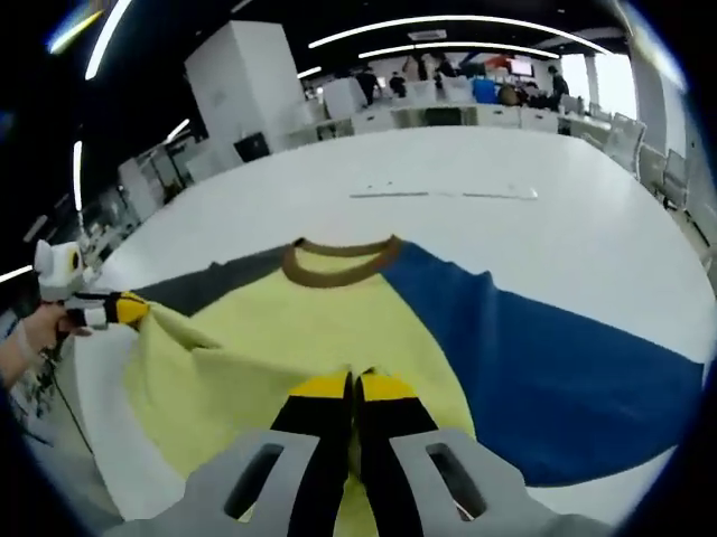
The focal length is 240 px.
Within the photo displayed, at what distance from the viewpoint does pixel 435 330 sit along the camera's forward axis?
159 mm

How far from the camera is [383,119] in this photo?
1.852 meters

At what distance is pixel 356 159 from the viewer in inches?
21.69

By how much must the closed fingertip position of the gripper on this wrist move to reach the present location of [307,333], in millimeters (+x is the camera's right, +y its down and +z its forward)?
(-49, -2, 58)

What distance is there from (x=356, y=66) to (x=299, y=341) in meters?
6.015

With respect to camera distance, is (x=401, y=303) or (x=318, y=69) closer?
(x=401, y=303)

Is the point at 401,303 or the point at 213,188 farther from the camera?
the point at 213,188

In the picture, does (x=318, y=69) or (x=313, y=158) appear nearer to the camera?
(x=313, y=158)

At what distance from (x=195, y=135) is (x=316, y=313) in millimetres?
3853

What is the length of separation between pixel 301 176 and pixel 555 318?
0.576 meters

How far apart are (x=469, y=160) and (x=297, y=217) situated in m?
0.353

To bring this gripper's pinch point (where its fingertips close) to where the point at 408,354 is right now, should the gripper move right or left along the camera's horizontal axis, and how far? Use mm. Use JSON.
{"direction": "right", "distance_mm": 25}

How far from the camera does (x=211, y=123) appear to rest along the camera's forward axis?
7.596 feet

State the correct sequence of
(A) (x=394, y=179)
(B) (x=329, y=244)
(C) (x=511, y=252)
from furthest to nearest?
1. (A) (x=394, y=179)
2. (B) (x=329, y=244)
3. (C) (x=511, y=252)

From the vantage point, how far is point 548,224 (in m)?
0.211

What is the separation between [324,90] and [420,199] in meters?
2.277

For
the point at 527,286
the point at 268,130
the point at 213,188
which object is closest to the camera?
the point at 527,286

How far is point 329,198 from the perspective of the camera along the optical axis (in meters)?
0.391

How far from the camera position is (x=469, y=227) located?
242mm

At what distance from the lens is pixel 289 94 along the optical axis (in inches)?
93.48

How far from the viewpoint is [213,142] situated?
98.97 inches

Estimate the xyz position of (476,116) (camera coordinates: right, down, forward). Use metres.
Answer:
(1.057, -1.317, 1.539)

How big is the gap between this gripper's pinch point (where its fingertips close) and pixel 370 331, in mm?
46

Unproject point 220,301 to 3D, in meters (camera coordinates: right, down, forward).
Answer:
(-0.158, 0.038, 0.247)

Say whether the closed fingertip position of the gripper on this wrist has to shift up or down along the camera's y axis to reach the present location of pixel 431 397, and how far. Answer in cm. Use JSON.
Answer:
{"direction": "down", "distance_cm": 2.1}

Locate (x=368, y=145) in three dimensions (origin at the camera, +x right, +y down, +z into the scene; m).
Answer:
(0.041, -0.371, 0.647)

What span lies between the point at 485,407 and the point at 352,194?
353mm
